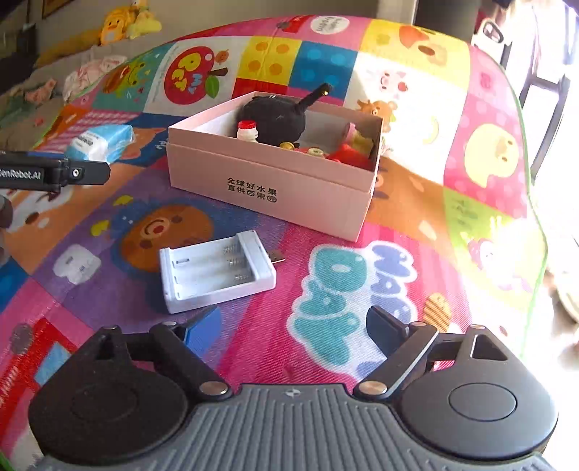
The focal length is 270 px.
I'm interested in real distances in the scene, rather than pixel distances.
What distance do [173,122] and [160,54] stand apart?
216 millimetres

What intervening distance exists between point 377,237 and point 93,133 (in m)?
0.38

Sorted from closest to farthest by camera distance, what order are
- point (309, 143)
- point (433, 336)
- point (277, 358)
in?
1. point (433, 336)
2. point (277, 358)
3. point (309, 143)

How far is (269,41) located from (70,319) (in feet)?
1.66

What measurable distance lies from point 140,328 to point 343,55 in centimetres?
47.4

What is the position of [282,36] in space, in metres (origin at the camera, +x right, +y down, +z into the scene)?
(-0.019, -0.379, 0.384)

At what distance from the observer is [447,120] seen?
368 mm

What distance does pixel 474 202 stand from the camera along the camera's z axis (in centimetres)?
37.8

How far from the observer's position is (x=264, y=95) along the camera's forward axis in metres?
0.36

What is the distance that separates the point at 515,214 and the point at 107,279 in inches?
23.21

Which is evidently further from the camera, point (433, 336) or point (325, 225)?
point (325, 225)

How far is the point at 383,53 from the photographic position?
357 millimetres

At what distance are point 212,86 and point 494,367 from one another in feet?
1.77

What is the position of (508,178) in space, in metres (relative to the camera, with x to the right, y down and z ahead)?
(0.401, -0.123, 0.374)

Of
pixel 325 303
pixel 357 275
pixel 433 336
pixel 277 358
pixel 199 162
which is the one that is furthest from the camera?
pixel 199 162

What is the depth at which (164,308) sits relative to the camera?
0.17m

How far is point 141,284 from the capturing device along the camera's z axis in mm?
176

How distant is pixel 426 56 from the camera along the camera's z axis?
1.120 feet

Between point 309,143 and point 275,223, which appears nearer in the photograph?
point 275,223

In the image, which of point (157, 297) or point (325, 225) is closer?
point (157, 297)

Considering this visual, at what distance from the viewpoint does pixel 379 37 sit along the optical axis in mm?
355

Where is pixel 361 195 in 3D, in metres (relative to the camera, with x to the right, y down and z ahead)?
(0.053, -0.038, 0.203)

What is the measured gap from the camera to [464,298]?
0.733 feet
